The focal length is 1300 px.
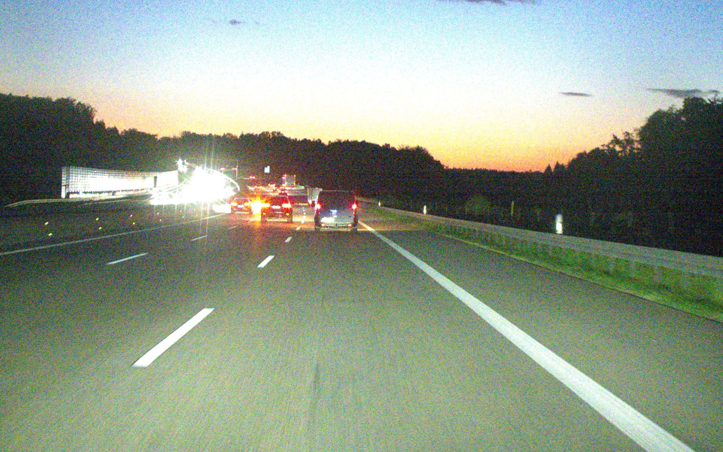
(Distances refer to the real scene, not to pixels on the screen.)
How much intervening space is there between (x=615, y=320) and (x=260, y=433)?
9.56 meters

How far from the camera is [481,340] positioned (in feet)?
48.2

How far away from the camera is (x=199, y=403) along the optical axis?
9.89 meters

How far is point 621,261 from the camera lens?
2852 centimetres

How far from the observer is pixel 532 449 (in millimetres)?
8173

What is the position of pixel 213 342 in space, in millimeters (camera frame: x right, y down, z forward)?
(-1598, 1246, 14006)

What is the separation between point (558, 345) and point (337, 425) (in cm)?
585

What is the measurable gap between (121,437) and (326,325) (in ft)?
25.4

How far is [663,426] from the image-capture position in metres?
9.16

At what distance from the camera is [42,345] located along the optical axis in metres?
13.4

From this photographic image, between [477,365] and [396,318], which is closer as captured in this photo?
[477,365]

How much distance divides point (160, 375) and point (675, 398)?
14.3ft

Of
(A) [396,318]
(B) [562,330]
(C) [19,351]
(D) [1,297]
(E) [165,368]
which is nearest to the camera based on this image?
(E) [165,368]

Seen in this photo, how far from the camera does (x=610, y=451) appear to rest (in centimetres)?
817

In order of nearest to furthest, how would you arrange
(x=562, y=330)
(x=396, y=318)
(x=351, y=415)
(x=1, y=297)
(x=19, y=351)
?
(x=351, y=415) < (x=19, y=351) < (x=562, y=330) < (x=396, y=318) < (x=1, y=297)

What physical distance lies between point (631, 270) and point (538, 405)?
58.8 ft

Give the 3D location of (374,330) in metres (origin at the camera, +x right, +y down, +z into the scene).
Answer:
(0.16, 1.25, 15.60)

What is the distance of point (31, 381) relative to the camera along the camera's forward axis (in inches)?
423

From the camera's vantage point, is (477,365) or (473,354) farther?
(473,354)

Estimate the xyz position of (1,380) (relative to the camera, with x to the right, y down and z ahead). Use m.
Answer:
(-3.01, 1.28, 10.81)

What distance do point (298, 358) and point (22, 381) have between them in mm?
2904

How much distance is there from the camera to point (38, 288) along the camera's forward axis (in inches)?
846

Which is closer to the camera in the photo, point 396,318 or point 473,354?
point 473,354
